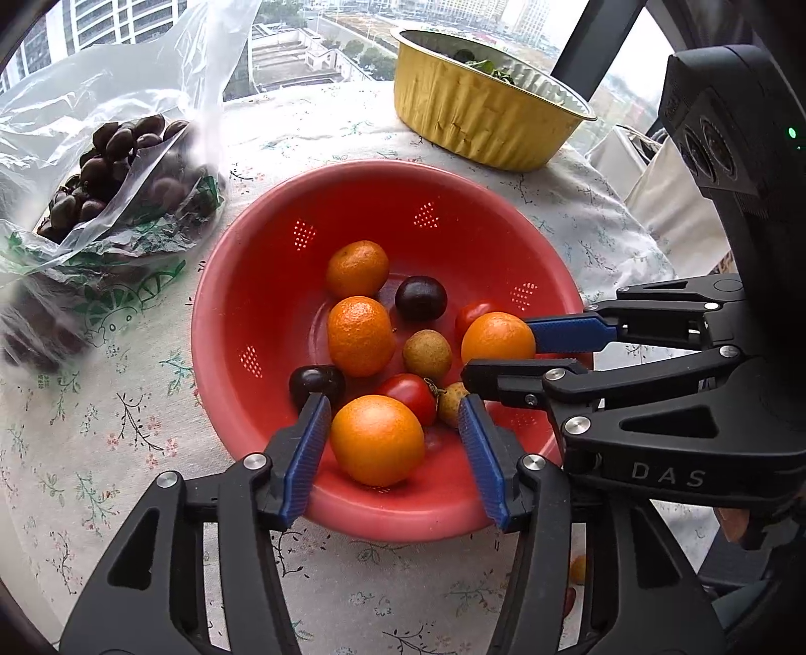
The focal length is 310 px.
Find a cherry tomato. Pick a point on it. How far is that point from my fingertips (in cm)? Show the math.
Where the fingertips would meet: pixel (392, 404), depth ~ 13.1 cm
Cherry tomato: pixel (407, 387), depth ~ 14.8 cm
Forward = object depth - fingertip depth = 14.8 - 13.1 = 1.7 cm
Right of the fingertips ~ 0.7 cm
Down from the fingertips ~ -0.3 cm
Straight-line distance = sqrt(forward**2 + right**2 + down**2) = sqrt(1.7**2 + 0.7**2 + (-0.3)**2) = 1.9 cm
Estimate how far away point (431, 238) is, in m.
0.199
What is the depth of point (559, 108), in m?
0.190
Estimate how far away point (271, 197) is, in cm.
14.4
